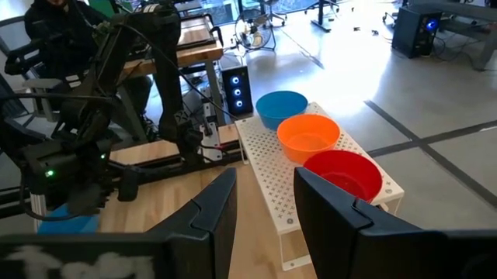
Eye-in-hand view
Measured left/right from the fingertips, the white perforated rack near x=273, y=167 sits 4.0 centimeters to the right.
Centering the tool tip on the red bowl near x=342, y=167 calls for a sideways translation of 15.4 centimeters to the right.
Relative to the jaws, the side-to-side position of the orange bowl near x=307, y=131 is 11.4 centimeters to the right.
